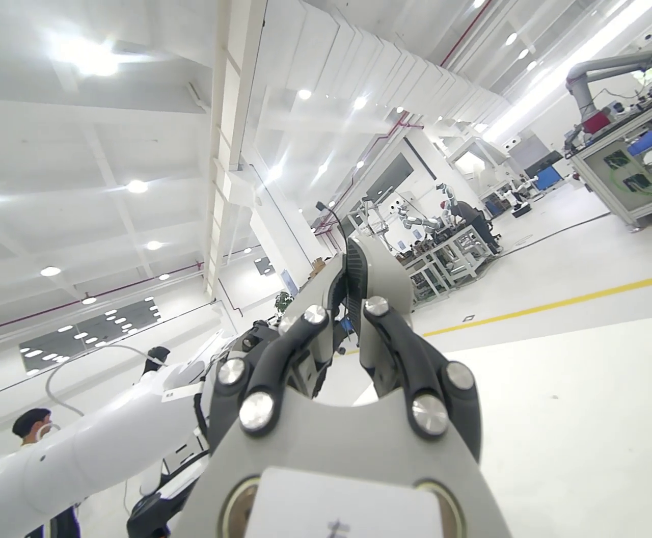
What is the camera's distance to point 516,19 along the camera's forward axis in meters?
4.222

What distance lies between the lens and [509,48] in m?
4.833

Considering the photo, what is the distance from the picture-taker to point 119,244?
14.045 ft

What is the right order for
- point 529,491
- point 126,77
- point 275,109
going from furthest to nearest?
point 275,109 > point 126,77 > point 529,491

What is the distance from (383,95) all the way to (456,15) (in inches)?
67.67

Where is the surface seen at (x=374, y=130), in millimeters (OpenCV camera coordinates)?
(627, -2640, 4919)

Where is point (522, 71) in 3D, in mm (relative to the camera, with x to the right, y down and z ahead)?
(4053, -4130, 5201)

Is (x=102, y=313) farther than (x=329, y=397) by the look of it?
Yes

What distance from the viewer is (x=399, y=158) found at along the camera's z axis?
6364 millimetres

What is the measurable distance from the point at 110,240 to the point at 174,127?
2655 millimetres

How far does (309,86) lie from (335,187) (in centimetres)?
327.1

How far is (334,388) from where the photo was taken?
2908mm

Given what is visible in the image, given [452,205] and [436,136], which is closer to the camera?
[452,205]

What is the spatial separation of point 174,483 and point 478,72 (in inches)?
319.28

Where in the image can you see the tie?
(321, 206)

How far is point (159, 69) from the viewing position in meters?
2.601

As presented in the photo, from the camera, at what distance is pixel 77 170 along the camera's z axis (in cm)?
291.6

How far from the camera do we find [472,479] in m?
0.049
